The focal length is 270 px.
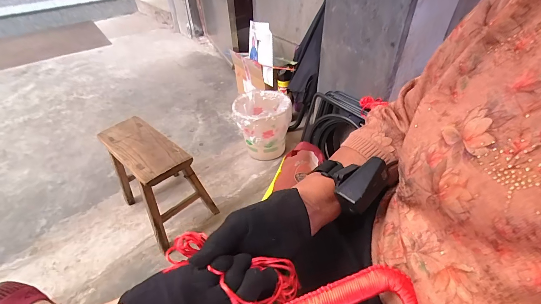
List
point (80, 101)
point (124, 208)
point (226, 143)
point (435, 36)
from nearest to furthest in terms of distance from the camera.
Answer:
1. point (435, 36)
2. point (124, 208)
3. point (226, 143)
4. point (80, 101)

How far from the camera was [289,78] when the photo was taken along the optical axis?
1.16 m

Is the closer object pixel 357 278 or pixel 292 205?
pixel 357 278

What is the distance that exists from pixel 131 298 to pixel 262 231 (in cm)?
44.0

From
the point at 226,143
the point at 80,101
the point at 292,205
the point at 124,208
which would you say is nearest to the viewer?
the point at 292,205

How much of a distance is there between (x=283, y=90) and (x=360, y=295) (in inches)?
40.19

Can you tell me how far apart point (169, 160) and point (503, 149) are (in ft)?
2.30

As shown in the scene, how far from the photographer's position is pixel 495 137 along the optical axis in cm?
17.5

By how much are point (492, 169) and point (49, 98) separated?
200.0 cm

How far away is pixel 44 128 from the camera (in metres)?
1.34

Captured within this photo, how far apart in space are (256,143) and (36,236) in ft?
2.66

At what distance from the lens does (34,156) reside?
1.19 meters

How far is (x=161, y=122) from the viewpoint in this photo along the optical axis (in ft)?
4.51

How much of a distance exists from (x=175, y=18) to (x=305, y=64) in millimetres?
1521

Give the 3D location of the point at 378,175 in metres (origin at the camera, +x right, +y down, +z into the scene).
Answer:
(0.120, 0.026, 0.298)

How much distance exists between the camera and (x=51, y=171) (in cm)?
112.4

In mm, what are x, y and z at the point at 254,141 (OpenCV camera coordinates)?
(-60, -41, 1016)

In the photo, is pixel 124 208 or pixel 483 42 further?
pixel 124 208

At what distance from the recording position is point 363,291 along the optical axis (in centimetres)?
24.2

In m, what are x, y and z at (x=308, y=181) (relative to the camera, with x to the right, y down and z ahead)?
(0.047, 0.036, 0.332)

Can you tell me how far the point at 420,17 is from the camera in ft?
2.18

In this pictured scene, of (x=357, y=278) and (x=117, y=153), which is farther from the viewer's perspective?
(x=117, y=153)

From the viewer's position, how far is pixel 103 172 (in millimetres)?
1110
